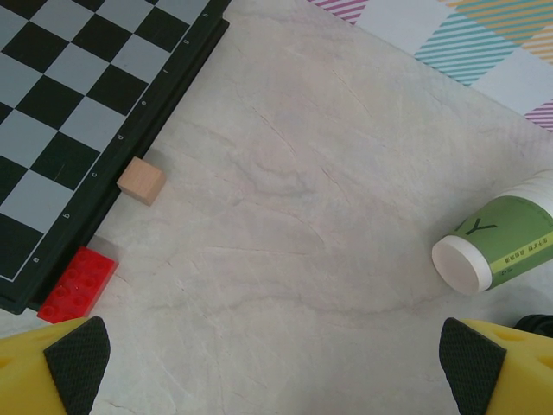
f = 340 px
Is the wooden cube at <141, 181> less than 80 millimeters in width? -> Yes
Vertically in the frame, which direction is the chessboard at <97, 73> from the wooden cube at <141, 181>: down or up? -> Up
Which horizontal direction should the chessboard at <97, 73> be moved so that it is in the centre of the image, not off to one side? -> Right
